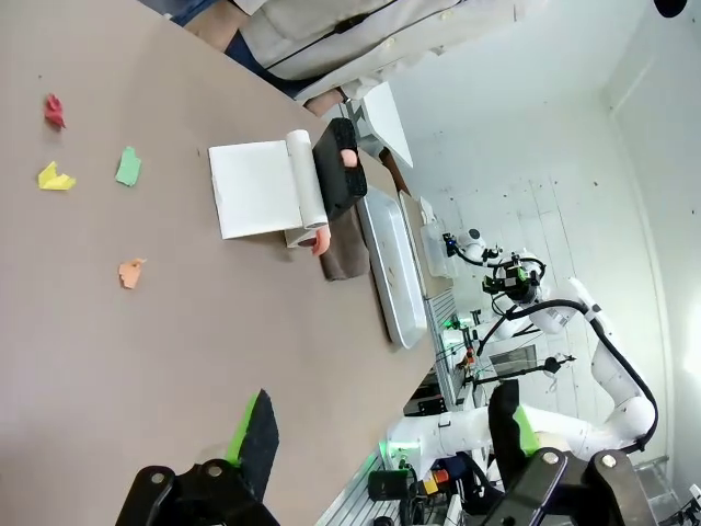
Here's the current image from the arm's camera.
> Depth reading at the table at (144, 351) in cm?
27 centimeters.
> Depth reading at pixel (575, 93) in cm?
307 centimeters.
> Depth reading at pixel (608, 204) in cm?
311 centimeters.
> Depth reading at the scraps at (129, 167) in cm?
29 centimeters.
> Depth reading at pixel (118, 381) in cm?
24 centimeters.
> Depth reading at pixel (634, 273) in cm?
302 centimeters.
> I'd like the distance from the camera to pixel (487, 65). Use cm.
That's 285 centimeters.
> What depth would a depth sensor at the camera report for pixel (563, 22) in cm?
It's 216 centimeters away.
